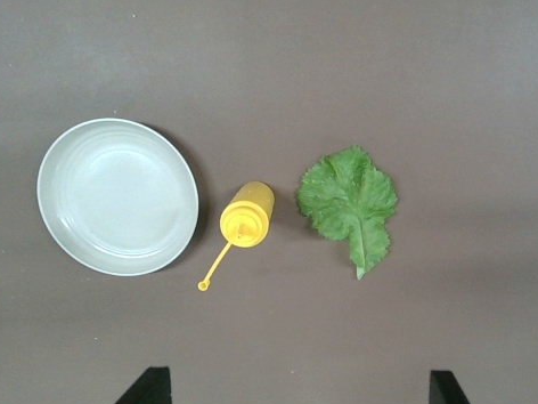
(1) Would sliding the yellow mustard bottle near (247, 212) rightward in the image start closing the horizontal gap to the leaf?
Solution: yes
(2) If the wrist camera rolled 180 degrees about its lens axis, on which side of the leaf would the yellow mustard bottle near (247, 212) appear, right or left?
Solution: right
